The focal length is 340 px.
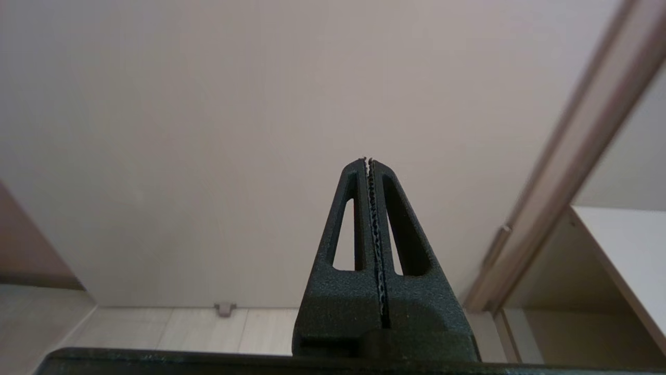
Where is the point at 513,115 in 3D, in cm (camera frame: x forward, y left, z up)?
(49.1, -26.4, 11.1)

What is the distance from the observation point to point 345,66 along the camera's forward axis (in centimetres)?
44.9

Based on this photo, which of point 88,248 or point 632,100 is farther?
point 88,248

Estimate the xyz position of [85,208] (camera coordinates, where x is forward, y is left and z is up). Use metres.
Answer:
(0.618, 0.463, -0.032)

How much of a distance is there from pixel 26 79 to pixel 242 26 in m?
0.323

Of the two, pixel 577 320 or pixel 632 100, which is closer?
pixel 632 100

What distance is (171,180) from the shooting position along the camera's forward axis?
57.5cm

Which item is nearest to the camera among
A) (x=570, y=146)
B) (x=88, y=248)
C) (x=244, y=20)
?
(x=244, y=20)

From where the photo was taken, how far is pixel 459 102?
48.0 cm

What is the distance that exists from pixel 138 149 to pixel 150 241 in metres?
0.228

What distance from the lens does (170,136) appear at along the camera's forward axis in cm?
51.9

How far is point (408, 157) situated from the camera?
542mm

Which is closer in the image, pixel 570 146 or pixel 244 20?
pixel 244 20

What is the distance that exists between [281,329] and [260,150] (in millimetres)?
476

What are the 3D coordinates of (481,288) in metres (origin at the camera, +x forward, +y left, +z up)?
(0.757, -0.332, -0.221)

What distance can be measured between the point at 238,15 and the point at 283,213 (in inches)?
13.32

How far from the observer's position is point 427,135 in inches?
20.29

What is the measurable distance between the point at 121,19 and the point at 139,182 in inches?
10.52

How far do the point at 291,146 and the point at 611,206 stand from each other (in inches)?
21.72

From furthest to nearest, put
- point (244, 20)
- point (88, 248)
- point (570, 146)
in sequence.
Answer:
point (88, 248) > point (570, 146) > point (244, 20)

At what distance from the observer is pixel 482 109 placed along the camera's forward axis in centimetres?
48.6

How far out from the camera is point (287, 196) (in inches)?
23.51

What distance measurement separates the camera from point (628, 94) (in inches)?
17.95
